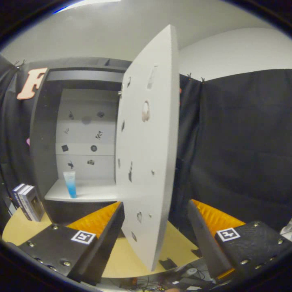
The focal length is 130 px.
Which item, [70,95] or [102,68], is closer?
[102,68]

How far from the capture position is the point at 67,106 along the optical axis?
670 mm

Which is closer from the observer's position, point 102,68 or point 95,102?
point 102,68

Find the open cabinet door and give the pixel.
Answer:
(148, 154)

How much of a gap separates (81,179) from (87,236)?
74.3cm

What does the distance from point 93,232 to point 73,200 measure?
0.51m

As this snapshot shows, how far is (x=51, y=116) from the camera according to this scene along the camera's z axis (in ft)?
1.85

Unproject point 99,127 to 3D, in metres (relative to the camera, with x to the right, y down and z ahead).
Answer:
(-0.276, -0.123, 0.745)

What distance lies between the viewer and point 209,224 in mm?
82

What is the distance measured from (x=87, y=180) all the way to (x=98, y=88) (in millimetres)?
602

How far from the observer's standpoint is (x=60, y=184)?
58.9 cm

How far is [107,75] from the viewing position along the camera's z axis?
50.9cm

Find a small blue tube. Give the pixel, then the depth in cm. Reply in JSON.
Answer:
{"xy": [70, 184], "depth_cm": 47.3}

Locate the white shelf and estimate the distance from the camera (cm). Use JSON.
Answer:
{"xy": [89, 193], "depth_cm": 54.1}

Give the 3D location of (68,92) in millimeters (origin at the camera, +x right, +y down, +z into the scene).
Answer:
(-488, -382, 663)

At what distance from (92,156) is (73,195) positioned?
0.31 metres

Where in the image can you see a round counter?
[19,229]

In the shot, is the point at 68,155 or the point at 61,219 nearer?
the point at 61,219

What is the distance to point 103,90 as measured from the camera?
74.4 centimetres

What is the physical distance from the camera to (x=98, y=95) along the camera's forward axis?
0.73m

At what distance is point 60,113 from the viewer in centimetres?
65.7
